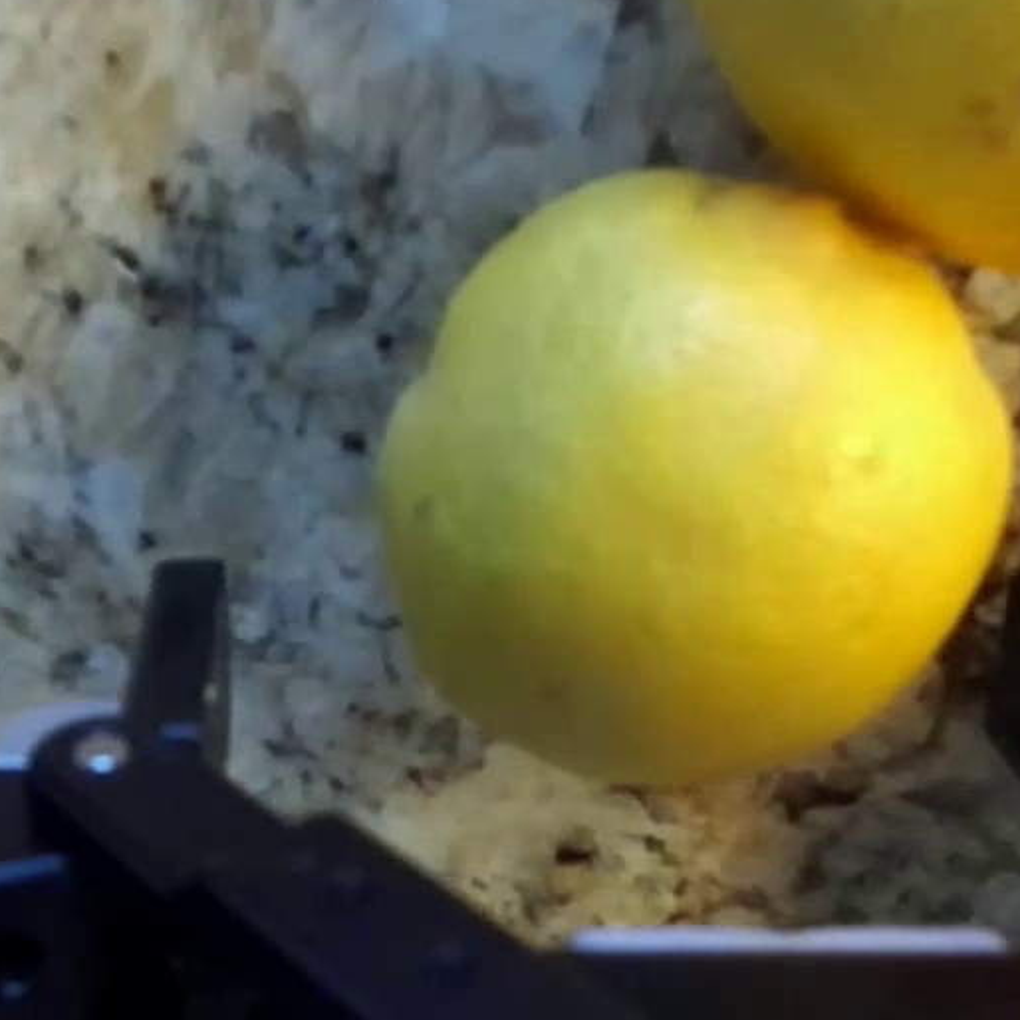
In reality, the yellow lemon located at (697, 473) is 56 mm wide.
